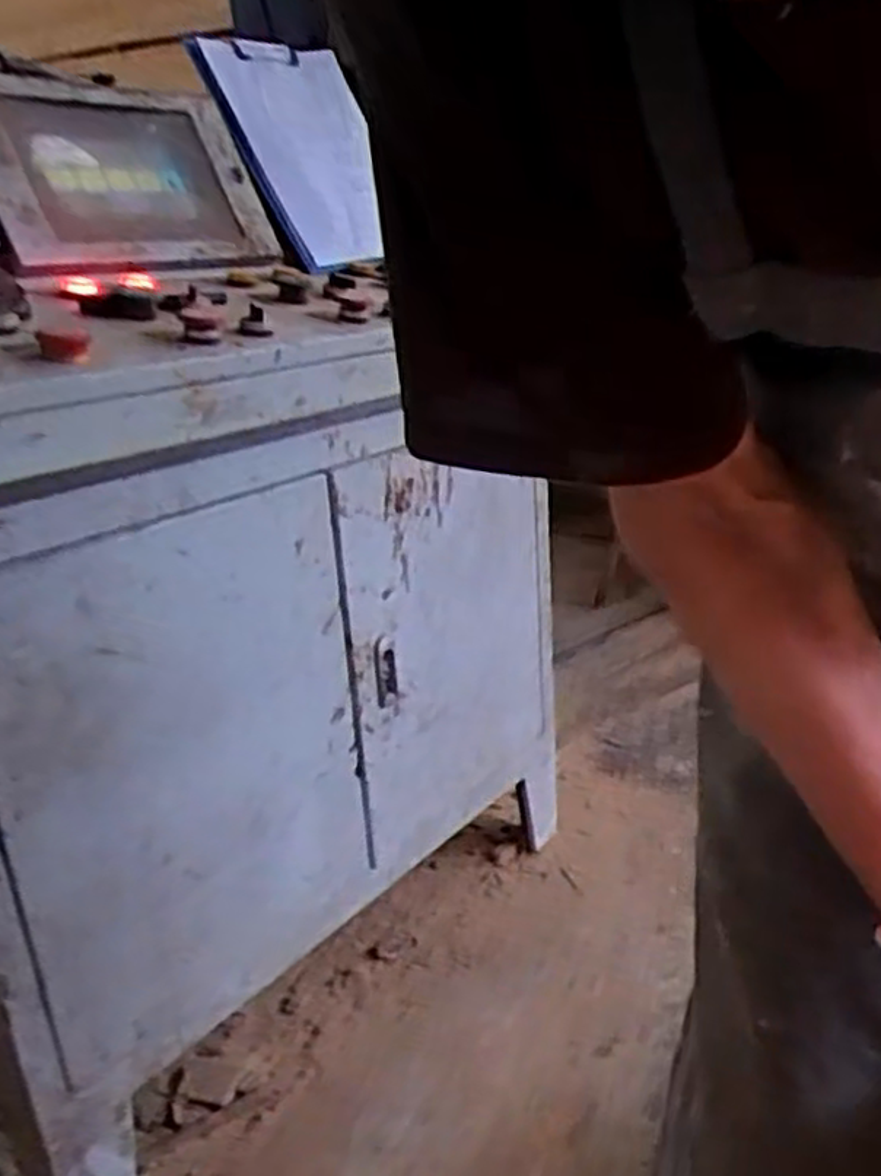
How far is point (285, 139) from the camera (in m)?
1.194
